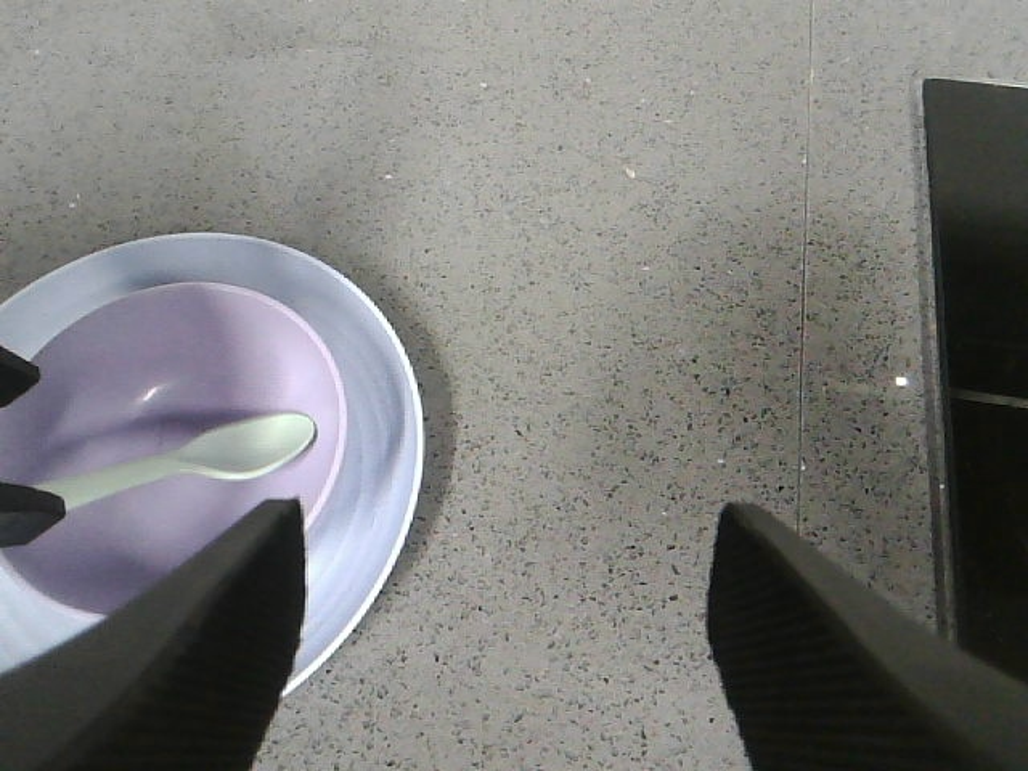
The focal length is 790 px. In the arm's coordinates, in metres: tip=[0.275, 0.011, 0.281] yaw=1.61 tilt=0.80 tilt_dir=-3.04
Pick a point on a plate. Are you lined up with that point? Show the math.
Plate: pixel (355, 542)
Spot straight below the gripper: (536, 658)
Gap right in the image ≈ -0.073 m
Gap up in the image ≈ 0.044 m
Image right, in the arm's axes = (cos(yaw), sin(yaw)) = (cos(1.61), sin(1.61)) = (-0.039, 0.999)
Image up, in the arm's axes = (-sin(yaw), cos(yaw)) = (-0.999, -0.039)
Move = gap right * image right + gap up * image up = -0.073 * (-0.039, 0.999) + 0.044 * (-0.999, -0.039) = (-0.041, -0.075) m
New position = tip + move = (0.275, 0.011) + (-0.041, -0.075) = (0.234, -0.064) m
Distance to move = sqrt((-0.041)^2 + (-0.075)^2) = 0.085 m
Lined up (within 0.02 m)? 0.085 >= 0.02, so no
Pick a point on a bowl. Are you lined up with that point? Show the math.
Bowl: pixel (169, 362)
Spot straight below the gripper: (536, 658)
Gap right in the image ≈ -0.159 m
Gap up in the image ≈ 0.118 m
Image right, in the arm's axes = (cos(yaw), sin(yaw)) = (cos(1.61), sin(1.61)) = (-0.039, 0.999)
Image up, in the arm's axes = (-sin(yaw), cos(yaw)) = (-0.999, -0.039)
Move = gap right * image right + gap up * image up = -0.159 * (-0.039, 0.999) + 0.118 * (-0.999, -0.039) = (-0.112, -0.163) m
New position = tip + move = (0.275, 0.011) + (-0.112, -0.163) = (0.163, -0.152) m
Distance to move = sqrt((-0.112)^2 + (-0.163)^2) = 0.198 m
Lined up (within 0.02 m)? 0.198 >= 0.02, so no
